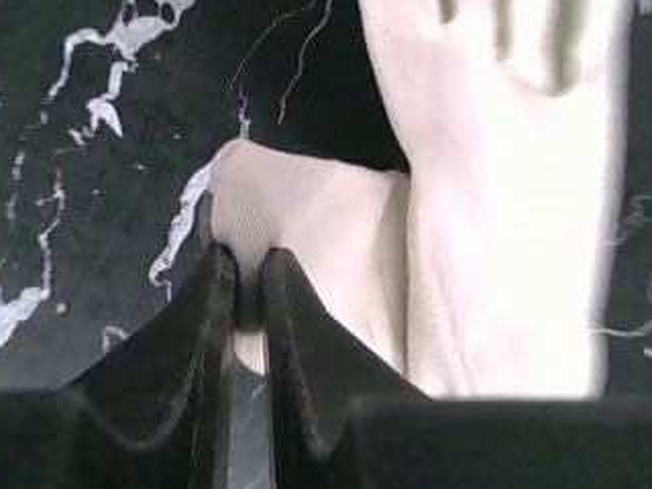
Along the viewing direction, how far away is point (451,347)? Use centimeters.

25.6 centimetres.

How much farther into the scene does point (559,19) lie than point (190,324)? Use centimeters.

15.1 centimetres.

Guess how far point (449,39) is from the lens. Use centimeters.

23.6 centimetres.

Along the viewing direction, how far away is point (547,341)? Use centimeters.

26.1 centimetres.

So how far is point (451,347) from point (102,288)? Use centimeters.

10.9 centimetres.

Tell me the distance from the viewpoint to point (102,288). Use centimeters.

24.3 centimetres.

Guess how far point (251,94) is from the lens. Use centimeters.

24.6 centimetres.

